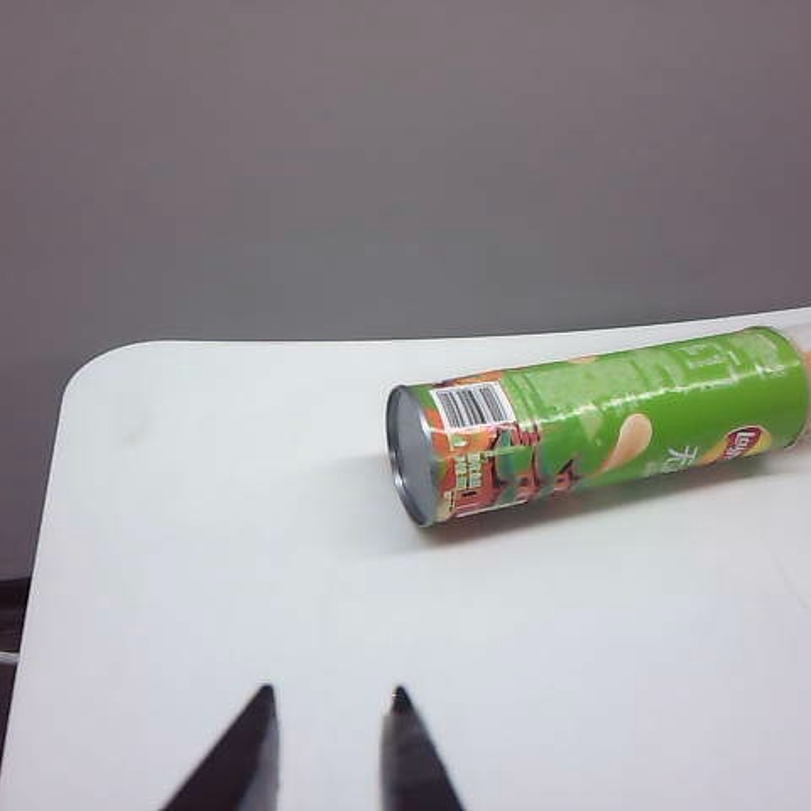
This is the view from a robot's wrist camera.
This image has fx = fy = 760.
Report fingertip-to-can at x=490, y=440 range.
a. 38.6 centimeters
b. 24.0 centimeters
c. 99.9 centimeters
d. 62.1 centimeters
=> b
